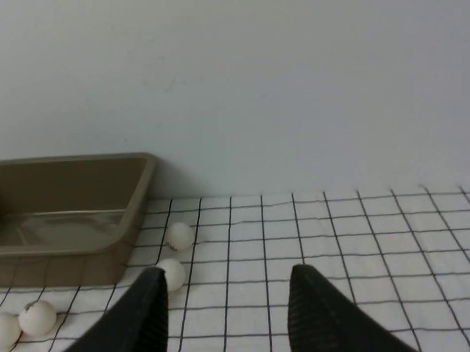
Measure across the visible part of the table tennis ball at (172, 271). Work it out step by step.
Real size ≈ 3.9 cm
Opposite edges: (166, 258), (180, 287)
Apparent size = √((180 - 166)² + (287 - 258)²) = 32 px
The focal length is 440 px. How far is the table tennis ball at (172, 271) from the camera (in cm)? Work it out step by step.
Depth = focal length × real size / apparent size = 440 × 3.9 / 32 = 53.6 cm
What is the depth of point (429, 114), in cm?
61.2
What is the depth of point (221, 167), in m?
0.694
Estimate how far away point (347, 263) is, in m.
0.561
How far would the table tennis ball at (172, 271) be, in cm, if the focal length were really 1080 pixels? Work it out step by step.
Depth = focal length × real size / apparent size = 1080 × 3.9 / 32 = 131.6 cm
